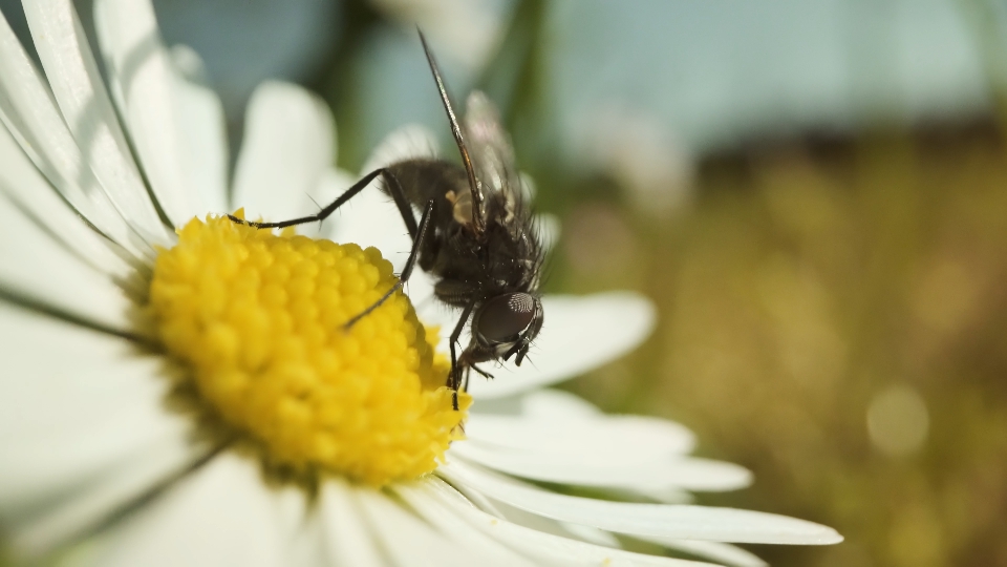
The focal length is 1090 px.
What's the z-distance of the fly @ (465, 237) from the camera? Tell me briefly.
The distance between the lens and the fly @ (465, 237) is 3.3cm.
Pick the nearer of pixel (352, 67) and pixel (221, 382). Tell me briefly.
Of pixel (352, 67) and pixel (221, 382), nearest the camera position is pixel (221, 382).
Please tell me the depth of the yellow flower center @ (304, 349) as seen from the camera. Tell me briefly.
The depth of the yellow flower center @ (304, 349) is 2.7cm.
Guess how far the white petal @ (645, 515) is from the lens. Tell me briefly.
The camera sees the white petal @ (645, 515) at a depth of 2.9cm.
